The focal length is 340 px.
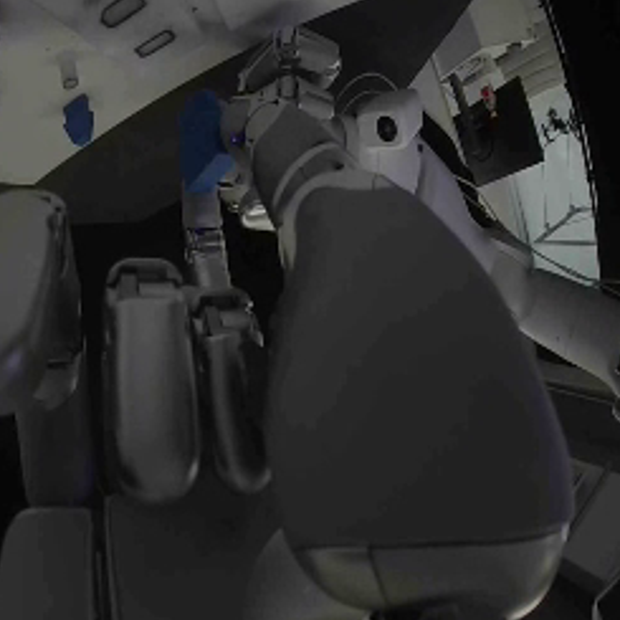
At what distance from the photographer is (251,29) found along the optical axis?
20.0 centimetres

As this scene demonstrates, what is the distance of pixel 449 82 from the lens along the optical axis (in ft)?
5.158

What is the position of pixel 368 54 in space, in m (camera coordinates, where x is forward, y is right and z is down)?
(0.341, 0.072, -0.231)

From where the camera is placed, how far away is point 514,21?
1.226 m

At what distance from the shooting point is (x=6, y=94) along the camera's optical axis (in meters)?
0.129

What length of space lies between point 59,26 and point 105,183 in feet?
0.944

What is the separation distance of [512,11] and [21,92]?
188.8cm

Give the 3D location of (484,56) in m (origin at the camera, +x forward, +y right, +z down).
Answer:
(1.320, 0.862, -0.928)

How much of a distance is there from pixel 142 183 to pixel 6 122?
30.6 centimetres

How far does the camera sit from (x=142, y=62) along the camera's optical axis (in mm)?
169

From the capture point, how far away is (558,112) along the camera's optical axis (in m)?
2.789

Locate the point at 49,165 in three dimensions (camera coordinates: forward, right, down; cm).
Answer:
(23.8, -23.6, -9.9)

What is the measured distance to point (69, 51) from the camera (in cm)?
13.3

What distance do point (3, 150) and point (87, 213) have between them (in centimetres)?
29.8

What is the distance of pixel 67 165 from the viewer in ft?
0.863

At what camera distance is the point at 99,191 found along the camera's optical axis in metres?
0.386

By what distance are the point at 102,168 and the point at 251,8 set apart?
24.7 centimetres
